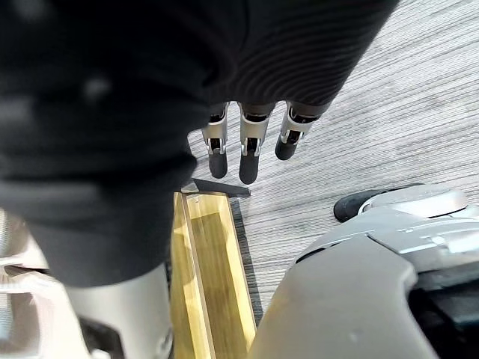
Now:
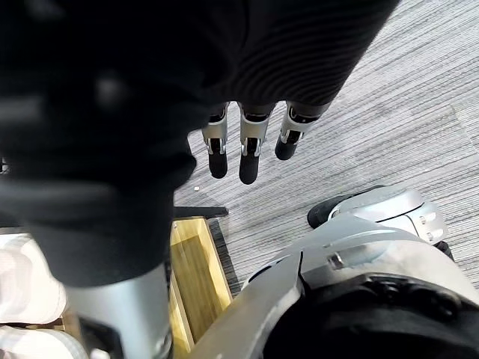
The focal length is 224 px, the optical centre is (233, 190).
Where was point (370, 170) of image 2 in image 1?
[410, 166]
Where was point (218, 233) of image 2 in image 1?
[238, 214]
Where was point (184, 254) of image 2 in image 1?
[203, 230]
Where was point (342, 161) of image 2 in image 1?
[381, 153]
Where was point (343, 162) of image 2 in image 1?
[382, 155]
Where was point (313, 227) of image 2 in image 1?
[338, 219]
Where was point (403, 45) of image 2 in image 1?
[465, 35]
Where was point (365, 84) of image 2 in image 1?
[419, 72]
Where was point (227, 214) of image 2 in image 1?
[248, 195]
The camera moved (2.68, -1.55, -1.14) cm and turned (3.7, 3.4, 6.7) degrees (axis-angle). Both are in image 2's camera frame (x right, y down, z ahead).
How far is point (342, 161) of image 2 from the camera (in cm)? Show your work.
Match in image 1: (381, 153)
Lens distortion: small
Without the rotation = (381, 153) rotated by (-3.7, -3.4, -6.7) degrees = (357, 153)
Parallax in x = 357 - 342 = 15 px
Pixels from centre = 357 - 233 = 124 px
Depth = (focal length * move right - pixels from centre * move ahead) / parallax = (224 * 2.68 - 124 * (-1.14)) / 15 = (600.32 - (-141.36)) / 15 = 741.68 / 15 = 49.4 cm
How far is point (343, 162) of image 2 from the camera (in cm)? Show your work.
Match in image 1: (382, 155)
Lens distortion: small
Without the rotation = (382, 155) rotated by (-3.7, -3.4, -6.7) degrees = (358, 155)
Parallax in x = 358 - 343 = 15 px
Pixels from centre = 358 - 233 = 125 px
Depth = (focal length * move right - pixels from centre * move ahead) / parallax = (224 * 2.68 - 125 * (-1.14)) / 15 = (600.32 - (-142.5)) / 15 = 742.82 / 15 = 49.5 cm
